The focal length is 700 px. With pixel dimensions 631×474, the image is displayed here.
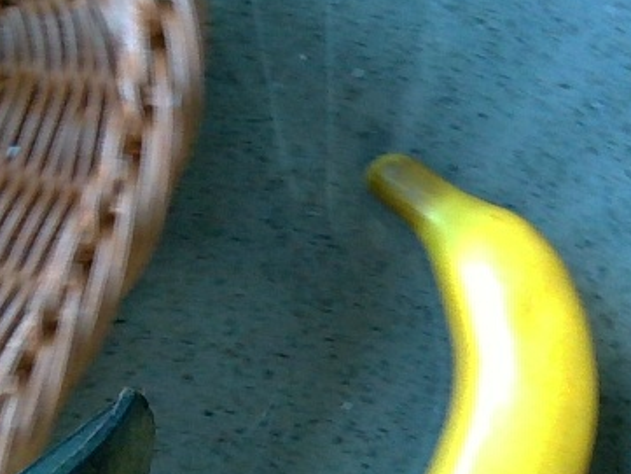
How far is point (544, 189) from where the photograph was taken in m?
0.23

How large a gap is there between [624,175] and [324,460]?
0.455ft

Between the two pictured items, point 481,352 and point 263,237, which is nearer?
point 481,352

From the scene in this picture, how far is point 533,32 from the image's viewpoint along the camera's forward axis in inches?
9.74

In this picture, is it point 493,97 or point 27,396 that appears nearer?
point 27,396

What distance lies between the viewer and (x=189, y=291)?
0.749 ft

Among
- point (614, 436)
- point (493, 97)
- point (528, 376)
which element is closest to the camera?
point (528, 376)

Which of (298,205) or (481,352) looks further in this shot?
(298,205)

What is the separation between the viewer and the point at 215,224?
0.23 m

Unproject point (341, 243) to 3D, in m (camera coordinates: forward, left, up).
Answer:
(0.230, -0.009, -0.002)

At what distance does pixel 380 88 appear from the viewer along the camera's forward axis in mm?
244

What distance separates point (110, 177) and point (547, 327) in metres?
0.12

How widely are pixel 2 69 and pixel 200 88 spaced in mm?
101

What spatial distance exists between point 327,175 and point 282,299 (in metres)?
0.04

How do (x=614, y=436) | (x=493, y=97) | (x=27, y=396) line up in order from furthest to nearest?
(x=493, y=97) > (x=614, y=436) > (x=27, y=396)

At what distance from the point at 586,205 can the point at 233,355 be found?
12.8cm

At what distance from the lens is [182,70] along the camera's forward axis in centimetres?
16.3

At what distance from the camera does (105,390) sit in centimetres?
22.1

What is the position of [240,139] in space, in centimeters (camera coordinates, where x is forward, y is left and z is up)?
(24.1, 2.5, 3.3)

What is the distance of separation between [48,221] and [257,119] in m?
0.07

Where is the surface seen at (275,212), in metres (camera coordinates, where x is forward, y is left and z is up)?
(0.234, 0.013, 0.008)

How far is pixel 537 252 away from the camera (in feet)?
0.64

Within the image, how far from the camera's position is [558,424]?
0.18 meters
